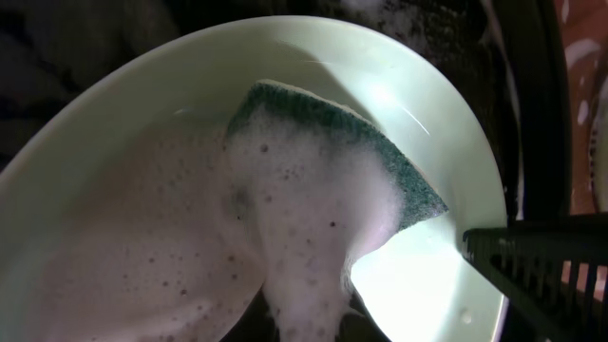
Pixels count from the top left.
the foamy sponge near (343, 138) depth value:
102 millimeters
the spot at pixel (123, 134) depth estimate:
88 millimeters
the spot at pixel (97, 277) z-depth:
92 millimeters
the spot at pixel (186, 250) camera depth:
100 millimeters
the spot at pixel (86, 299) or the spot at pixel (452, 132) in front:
the spot at pixel (86, 299)
